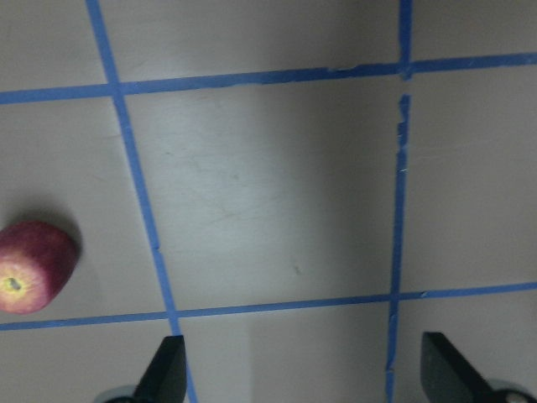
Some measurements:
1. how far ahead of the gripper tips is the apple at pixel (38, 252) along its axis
7.5 in from the fingertips.
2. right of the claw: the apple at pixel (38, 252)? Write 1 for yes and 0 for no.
0
